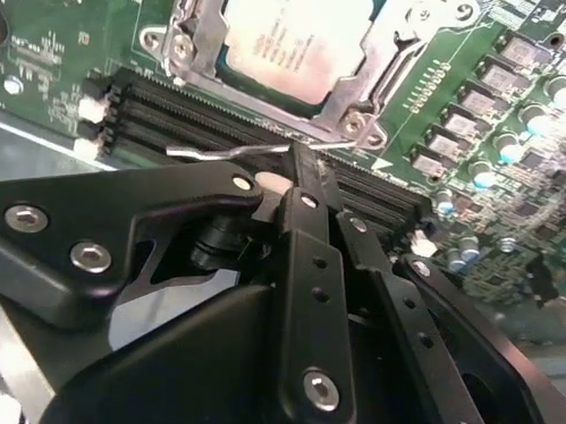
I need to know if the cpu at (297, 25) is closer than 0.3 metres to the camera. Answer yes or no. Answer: yes
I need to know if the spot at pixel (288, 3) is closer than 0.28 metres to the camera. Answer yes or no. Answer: yes
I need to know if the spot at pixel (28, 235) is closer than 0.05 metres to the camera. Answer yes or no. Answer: no
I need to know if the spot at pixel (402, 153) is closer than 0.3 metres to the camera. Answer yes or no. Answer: yes
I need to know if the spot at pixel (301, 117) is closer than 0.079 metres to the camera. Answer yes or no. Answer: no
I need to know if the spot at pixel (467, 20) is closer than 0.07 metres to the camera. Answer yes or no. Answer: no
